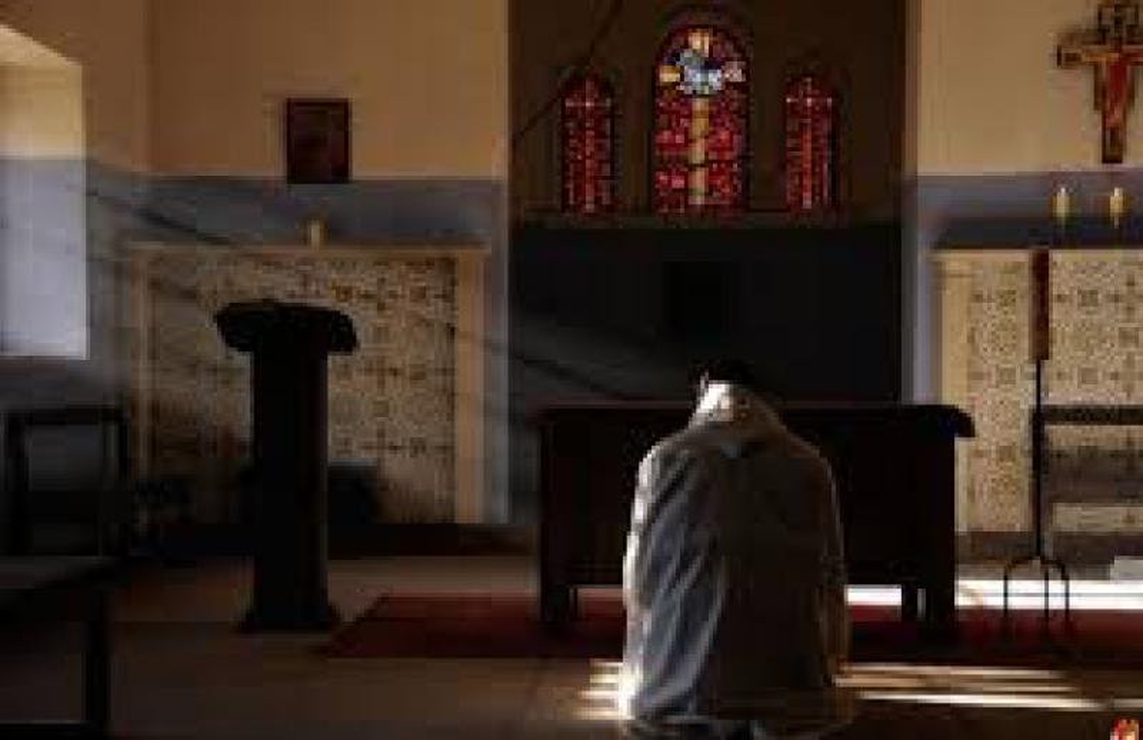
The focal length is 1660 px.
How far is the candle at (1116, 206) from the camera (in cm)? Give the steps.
Edges: (1117, 185), (1116, 227)
Actual size ≈ 29.4 cm
Size in pixels = √((1117 - 1116)² + (227 - 185)²) = 42 px
Distance = focal length · actual size / size in pixels = 1660 · 29.4 / 42 = 1162.0 cm
